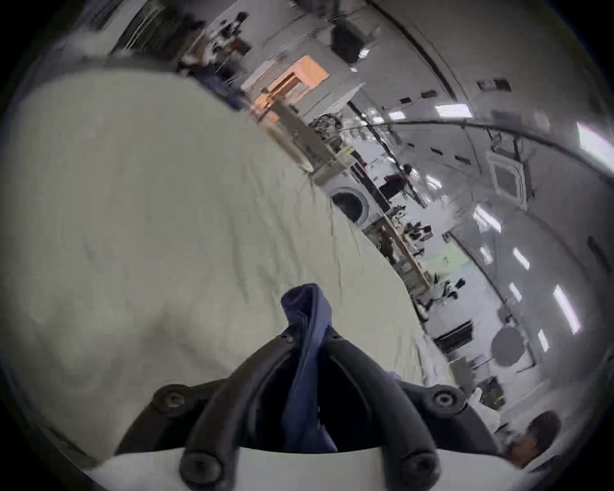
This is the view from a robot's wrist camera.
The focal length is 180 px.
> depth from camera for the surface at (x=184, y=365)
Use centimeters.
Its depth is about 13.3 centimeters.
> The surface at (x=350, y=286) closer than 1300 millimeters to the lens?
yes
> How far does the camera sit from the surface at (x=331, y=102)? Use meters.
About 4.611 meters.
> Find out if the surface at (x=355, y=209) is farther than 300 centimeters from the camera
no
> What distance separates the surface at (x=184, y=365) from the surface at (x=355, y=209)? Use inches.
Somewhere around 66.3 inches.
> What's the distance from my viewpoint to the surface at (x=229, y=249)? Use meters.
0.263 meters.
